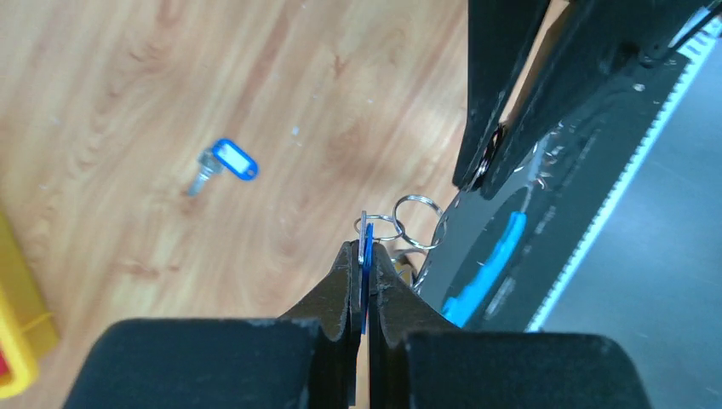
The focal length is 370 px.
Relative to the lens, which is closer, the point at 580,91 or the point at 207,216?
the point at 580,91

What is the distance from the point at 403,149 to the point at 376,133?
0.104ft

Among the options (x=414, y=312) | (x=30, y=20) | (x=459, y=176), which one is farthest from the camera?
(x=30, y=20)

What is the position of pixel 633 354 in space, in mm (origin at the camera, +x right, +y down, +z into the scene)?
(326, 180, 446)

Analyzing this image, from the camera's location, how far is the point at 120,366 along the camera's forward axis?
0.032 m

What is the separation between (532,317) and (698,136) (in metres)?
0.273

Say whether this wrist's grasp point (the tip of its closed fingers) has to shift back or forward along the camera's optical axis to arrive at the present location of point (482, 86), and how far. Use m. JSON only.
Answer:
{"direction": "back", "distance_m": 0.036}

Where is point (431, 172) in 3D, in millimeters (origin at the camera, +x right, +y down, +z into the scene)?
(66, -37, 384)

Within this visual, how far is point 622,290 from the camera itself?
16.88 inches

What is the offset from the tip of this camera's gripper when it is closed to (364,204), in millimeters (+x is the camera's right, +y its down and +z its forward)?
(-1, -21, 233)

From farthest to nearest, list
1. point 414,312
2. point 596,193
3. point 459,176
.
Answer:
point 596,193 > point 459,176 > point 414,312

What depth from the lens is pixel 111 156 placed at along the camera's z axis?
0.347 metres

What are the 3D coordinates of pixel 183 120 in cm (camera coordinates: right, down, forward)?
(-17.6, -8.3, 34.9)

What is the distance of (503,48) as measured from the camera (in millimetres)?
100

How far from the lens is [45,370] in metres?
0.375

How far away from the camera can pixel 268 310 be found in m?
0.390

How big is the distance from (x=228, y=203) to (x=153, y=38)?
16.5 centimetres

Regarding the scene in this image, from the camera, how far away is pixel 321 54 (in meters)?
0.353

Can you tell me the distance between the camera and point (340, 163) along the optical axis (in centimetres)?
37.2

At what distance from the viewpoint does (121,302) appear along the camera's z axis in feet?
1.219

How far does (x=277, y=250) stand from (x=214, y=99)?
160mm

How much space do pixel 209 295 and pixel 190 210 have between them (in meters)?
0.091

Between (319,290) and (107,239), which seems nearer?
(319,290)

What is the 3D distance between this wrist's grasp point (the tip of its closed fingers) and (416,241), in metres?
0.240

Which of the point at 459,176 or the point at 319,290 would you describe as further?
the point at 459,176

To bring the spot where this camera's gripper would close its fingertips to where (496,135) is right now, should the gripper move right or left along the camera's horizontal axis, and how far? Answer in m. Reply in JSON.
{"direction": "right", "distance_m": 0.048}

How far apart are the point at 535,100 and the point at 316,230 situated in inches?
11.69
